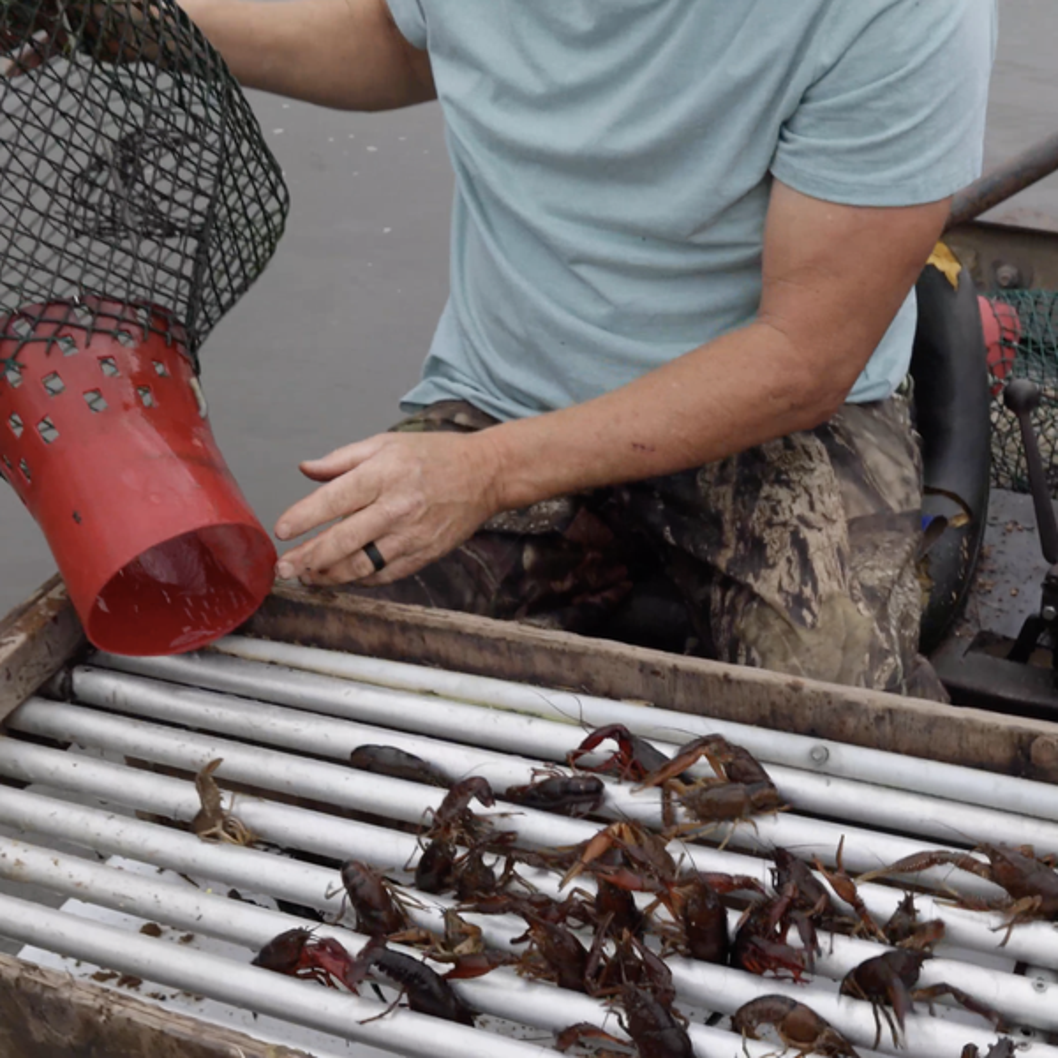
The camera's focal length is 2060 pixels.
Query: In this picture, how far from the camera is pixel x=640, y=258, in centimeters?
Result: 167.2 centimeters.
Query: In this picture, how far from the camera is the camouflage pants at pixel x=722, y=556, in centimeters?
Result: 169.4 centimeters.
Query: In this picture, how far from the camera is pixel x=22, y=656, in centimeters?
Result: 152.1 centimeters.
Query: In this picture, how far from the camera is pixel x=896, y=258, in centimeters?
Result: 158.3 centimeters.
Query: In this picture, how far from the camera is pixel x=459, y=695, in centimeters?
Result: 149.3 centimeters.
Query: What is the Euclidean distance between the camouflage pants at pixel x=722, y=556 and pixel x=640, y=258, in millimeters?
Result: 253 millimeters.
